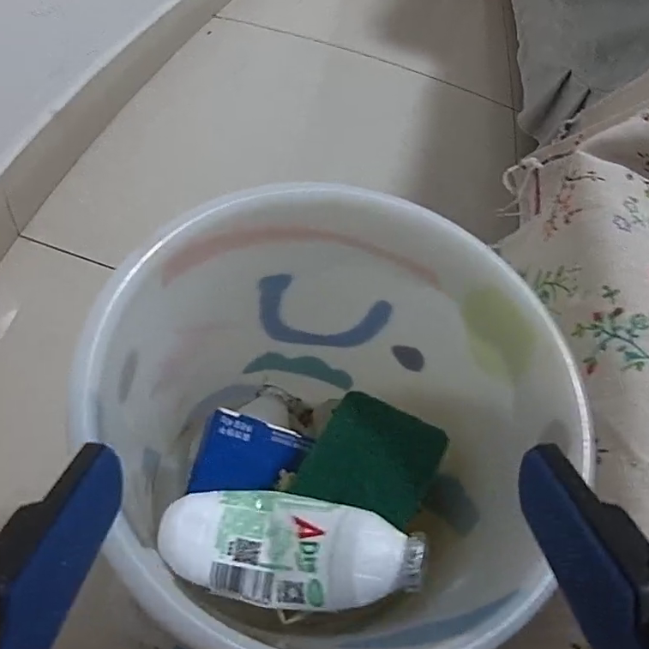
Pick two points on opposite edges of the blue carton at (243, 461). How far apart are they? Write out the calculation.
Real size ≈ 4.4 cm
Opposite edges: (199, 446), (281, 475)
Apparent size = √((281 - 199)² + (475 - 446)²) = 87 px
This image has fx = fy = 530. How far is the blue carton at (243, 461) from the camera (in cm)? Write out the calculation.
Distance = focal length · real size / apparent size = 530 · 4.4 / 87 = 26.8 cm
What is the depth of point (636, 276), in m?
0.210
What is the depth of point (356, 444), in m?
0.252
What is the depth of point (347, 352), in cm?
30.0
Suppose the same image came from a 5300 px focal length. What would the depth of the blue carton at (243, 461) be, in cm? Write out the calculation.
Distance = focal length · real size / apparent size = 5300 · 4.4 / 87 = 268.0 cm
